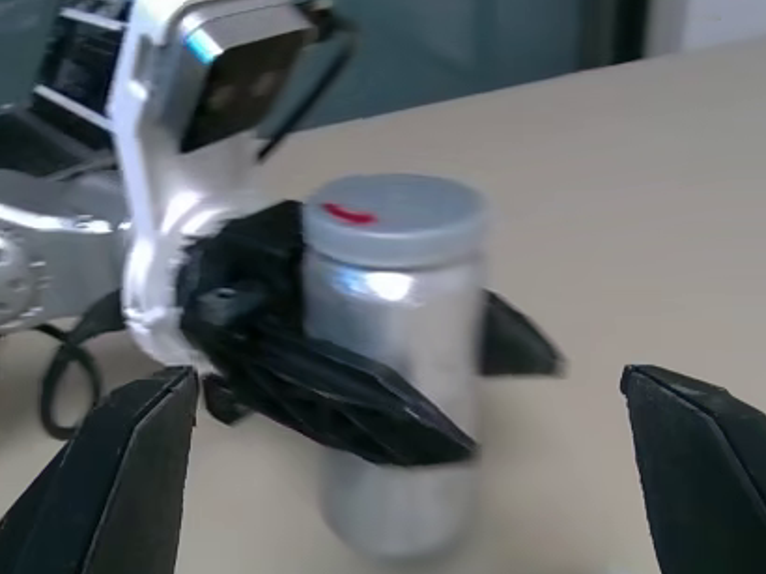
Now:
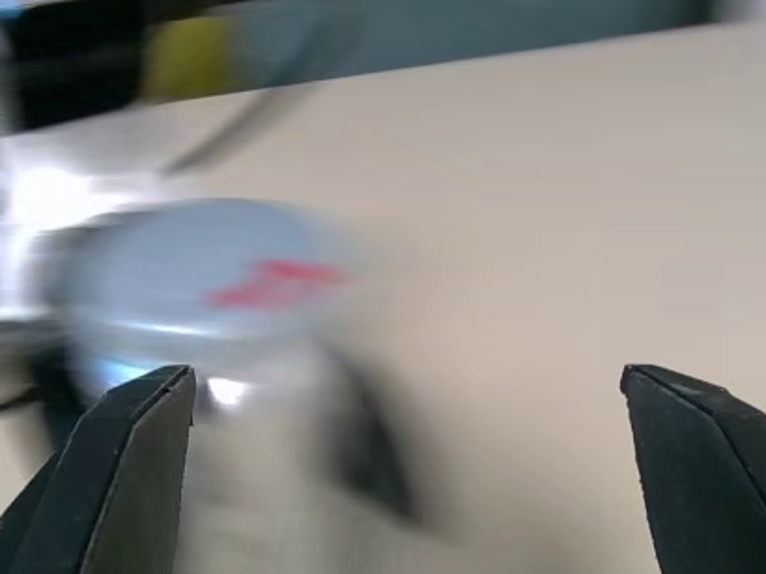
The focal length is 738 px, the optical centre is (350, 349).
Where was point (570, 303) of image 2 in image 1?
[588, 312]
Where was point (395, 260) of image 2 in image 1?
hidden
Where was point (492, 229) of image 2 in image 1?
[497, 251]
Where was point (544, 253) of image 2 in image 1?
[552, 269]
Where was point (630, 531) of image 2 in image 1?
hidden
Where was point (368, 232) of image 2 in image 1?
hidden
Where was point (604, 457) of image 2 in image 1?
hidden
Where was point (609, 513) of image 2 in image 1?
hidden
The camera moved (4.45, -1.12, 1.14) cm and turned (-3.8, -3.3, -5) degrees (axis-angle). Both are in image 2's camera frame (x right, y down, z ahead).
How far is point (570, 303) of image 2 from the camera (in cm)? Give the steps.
Same point in image 1: (588, 312)
Lens distortion: small
Without the rotation = (588, 312) rotated by (3.8, 3.3, 5) degrees = (642, 285)
Parallax in x = 642 - 570 = 72 px
Pixels from centre = 642 - 350 = 292 px
Depth = (focal length · move right - pixels from centre · move ahead) / parallax = (738 · 4.45 - 292 · 1.14) / 72 = (3284.1 - 332.88) / 72 = 2951.22 / 72 = 41.0 cm
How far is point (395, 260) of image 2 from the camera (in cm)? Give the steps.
Same point in image 1: hidden, so can't triangulate
Estimated depth ≈ 46.2 cm
